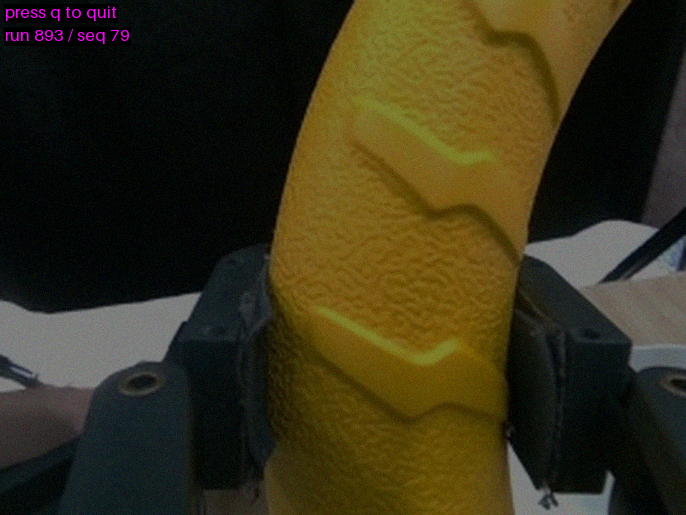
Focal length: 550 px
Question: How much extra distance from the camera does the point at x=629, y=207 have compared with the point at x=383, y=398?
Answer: 1.45 meters

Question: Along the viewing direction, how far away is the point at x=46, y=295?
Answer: 1.44 meters

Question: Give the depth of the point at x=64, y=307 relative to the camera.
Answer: 1.47 meters

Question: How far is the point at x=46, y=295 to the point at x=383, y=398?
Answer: 1.58 meters

